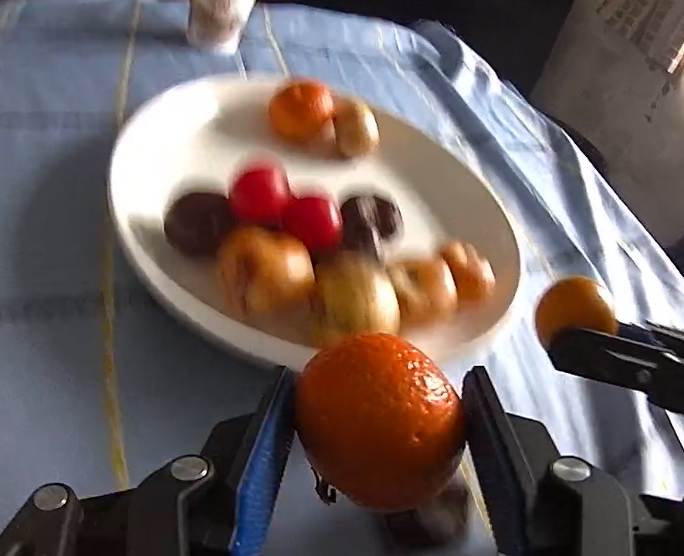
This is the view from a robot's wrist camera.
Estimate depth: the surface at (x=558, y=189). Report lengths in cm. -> 45.4 cm
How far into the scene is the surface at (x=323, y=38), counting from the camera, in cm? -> 52.0 cm
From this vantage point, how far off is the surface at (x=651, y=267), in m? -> 0.404 m
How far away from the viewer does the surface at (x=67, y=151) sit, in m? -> 0.269 m
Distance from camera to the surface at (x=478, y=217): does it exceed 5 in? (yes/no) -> Yes
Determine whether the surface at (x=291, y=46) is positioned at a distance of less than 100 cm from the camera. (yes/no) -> Yes
